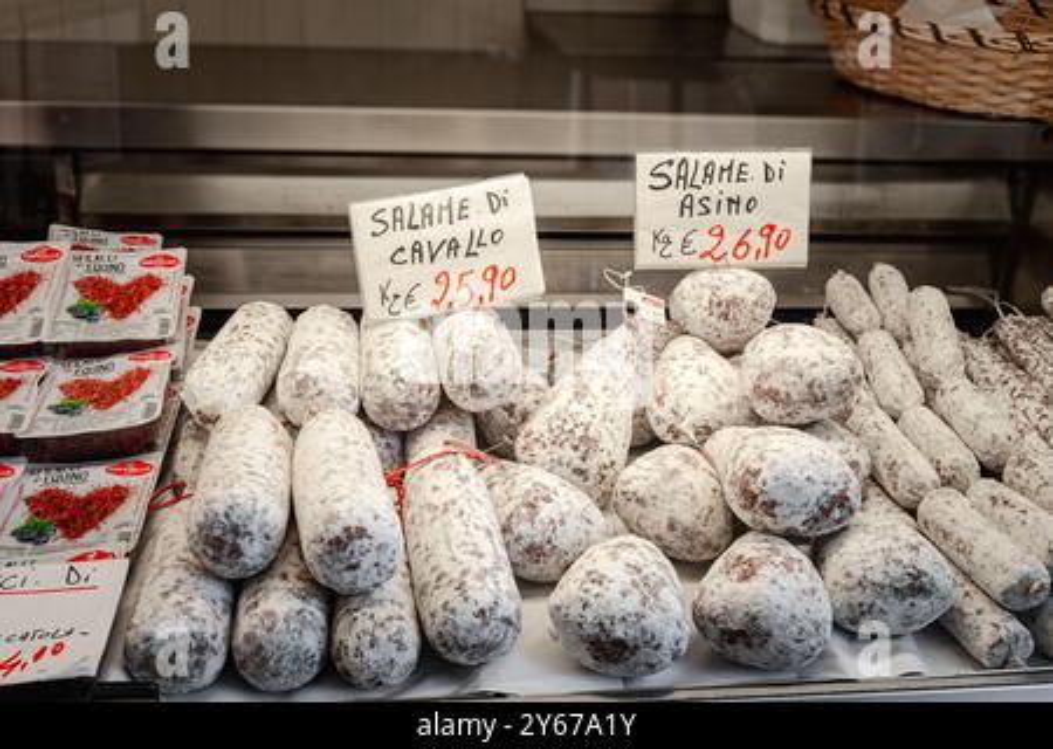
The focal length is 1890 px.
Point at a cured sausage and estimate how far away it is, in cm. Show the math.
Pixel: (345, 504)
Opposite edges: (326, 410), (361, 591)
Span in the image = √((361 − 326)² + (591 − 410)²) = 184 px
Actual span ≈ 13.1 cm
Distance from the camera = focal length × actual span / span in the image = 1890 × 13.1 / 184 = 134.6 cm
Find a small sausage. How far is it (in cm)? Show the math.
Pixel: (176, 614)
Opposite edges: (176, 506), (179, 693)
Span in the image = √((179 − 176)² + (693 − 506)²) = 187 px
Actual span ≈ 13.3 cm
Distance from the camera = focal length × actual span / span in the image = 1890 × 13.3 / 187 = 134.4 cm
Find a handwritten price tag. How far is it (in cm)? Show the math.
Pixel: (448, 249)
Opposite edges: (356, 263), (537, 235)
Span in the image = √((537 − 356)² + (263 − 235)²) = 183 px
Actual span ≈ 15.1 cm
Distance from the camera = focal length × actual span / span in the image = 1890 × 15.1 / 183 = 156.0 cm
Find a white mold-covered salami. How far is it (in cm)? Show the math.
Pixel: (457, 548)
Opposite edges: (434, 417), (478, 663)
Span in the image = √((478 − 434)² + (663 − 417)²) = 250 px
Actual span ≈ 18.3 cm
Distance from the camera = focal length × actual span / span in the image = 1890 × 18.3 / 250 = 138.3 cm
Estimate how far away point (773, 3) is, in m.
2.09
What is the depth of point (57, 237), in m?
1.74
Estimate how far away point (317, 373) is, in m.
1.52
